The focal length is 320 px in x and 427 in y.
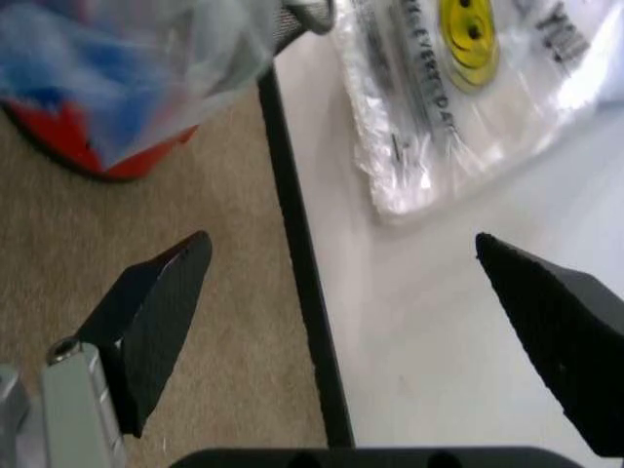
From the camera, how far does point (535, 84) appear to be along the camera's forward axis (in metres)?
0.37

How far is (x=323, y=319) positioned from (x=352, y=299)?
5.9 centimetres

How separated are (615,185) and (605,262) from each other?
0.228 ft

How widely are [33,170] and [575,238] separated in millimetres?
599

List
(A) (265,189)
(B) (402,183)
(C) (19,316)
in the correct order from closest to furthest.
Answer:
(C) (19,316)
(B) (402,183)
(A) (265,189)

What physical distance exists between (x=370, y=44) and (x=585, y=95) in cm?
27.4

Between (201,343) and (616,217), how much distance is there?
1.685ft

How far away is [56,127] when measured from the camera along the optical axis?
0.29 m

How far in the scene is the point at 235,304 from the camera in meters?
0.46

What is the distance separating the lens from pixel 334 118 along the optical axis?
564mm

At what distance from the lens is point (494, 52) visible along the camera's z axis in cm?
41.5

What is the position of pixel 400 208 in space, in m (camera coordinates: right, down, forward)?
(0.128, -0.030, 0.445)

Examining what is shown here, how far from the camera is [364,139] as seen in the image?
0.50 m

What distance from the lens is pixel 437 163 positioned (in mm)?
429

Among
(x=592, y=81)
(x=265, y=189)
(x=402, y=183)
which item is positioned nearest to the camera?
(x=592, y=81)

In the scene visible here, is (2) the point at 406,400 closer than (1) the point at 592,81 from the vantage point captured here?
No

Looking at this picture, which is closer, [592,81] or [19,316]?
[19,316]

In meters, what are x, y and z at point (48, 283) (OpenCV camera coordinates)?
(-0.237, 0.032, 0.283)

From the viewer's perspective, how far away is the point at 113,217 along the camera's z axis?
345mm

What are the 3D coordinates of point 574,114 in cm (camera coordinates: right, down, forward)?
(29.9, -10.3, 35.2)

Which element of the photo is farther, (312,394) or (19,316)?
(312,394)

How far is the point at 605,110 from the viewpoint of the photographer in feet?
1.24

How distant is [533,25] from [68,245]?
56.7 centimetres
